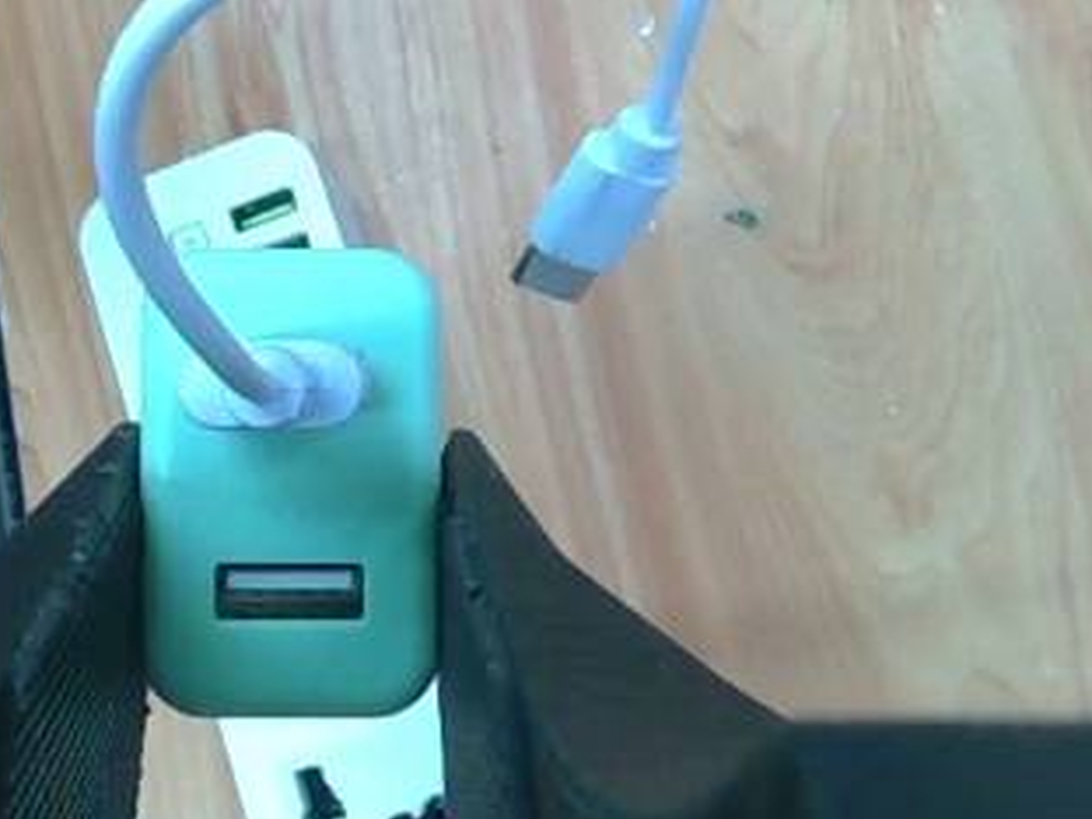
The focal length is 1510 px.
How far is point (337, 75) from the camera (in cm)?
31.7
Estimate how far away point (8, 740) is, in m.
0.077
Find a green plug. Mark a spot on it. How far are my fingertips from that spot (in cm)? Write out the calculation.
Where the fingertips would meet: pixel (300, 466), depth ~ 14.9 cm
Green plug: pixel (285, 505), depth ~ 12.6 cm
Ahead = object depth - fingertip depth = 12.6 - 14.9 = -2.3 cm
Right of the fingertips ~ 0.0 cm
Down from the fingertips ~ 0.0 cm
Distance = sqrt(ahead**2 + right**2 + down**2) = sqrt((-2.3)**2 + 0.0**2 + 0.0**2) = 2.3 cm
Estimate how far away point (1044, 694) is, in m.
0.265
